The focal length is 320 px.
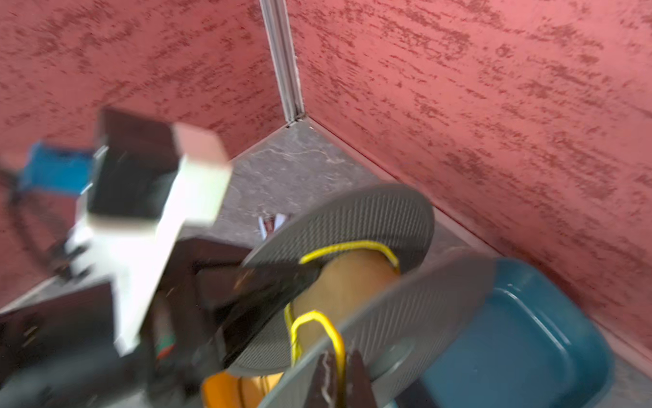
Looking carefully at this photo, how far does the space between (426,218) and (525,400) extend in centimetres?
29.0

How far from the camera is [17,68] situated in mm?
430

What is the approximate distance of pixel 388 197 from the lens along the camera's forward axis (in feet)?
0.720

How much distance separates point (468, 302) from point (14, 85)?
0.599 meters

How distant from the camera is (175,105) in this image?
599mm

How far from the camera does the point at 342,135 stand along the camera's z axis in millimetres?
707

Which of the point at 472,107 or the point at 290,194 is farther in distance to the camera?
the point at 290,194

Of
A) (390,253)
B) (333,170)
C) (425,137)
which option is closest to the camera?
(390,253)

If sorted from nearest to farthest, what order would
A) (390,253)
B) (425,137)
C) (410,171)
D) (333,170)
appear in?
(390,253) < (425,137) < (410,171) < (333,170)

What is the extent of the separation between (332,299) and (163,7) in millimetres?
520

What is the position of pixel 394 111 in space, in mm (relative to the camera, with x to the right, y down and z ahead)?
(113, -144, 523)

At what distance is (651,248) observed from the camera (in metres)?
0.333

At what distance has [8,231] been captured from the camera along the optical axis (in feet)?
1.745

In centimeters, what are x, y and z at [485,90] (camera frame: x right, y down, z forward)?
(19.0, -12.7, 37.4)

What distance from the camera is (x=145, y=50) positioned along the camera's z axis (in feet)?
1.695

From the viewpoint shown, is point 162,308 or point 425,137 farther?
point 425,137

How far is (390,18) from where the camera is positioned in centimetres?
42.5

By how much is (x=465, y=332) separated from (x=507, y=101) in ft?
0.930

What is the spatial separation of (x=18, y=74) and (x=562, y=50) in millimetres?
649

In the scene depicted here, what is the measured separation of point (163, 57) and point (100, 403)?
524mm

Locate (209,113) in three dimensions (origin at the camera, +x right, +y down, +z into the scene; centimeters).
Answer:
(-23.5, -17.3, 65.4)

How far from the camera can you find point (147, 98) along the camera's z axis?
55.9 cm

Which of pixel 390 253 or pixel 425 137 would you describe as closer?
pixel 390 253
